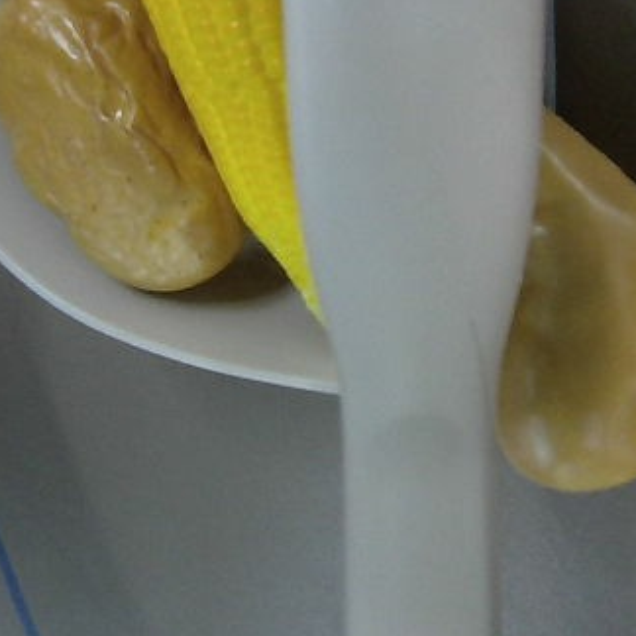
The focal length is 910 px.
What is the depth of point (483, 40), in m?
0.114
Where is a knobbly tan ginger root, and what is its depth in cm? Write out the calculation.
Location: (593, 315)
Edges: (571, 491), (625, 175)
Span in pixels = √((625 - 571)² + (491 - 175)²) = 321 px
Physical span ≈ 6.8 cm
Depth = focal length · physical span / span in pixels = 910 · 6.8 / 321 = 19.3 cm
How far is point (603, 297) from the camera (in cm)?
18.6
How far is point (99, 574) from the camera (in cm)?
36.8
